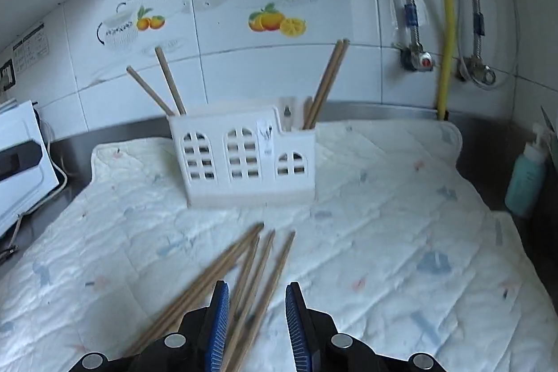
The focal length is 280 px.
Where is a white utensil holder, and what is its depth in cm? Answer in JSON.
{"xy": [243, 154], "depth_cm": 34.8}
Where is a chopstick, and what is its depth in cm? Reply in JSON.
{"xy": [159, 103], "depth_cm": 32.7}
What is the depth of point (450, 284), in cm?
22.5
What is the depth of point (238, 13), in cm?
38.5
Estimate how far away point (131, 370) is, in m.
0.07
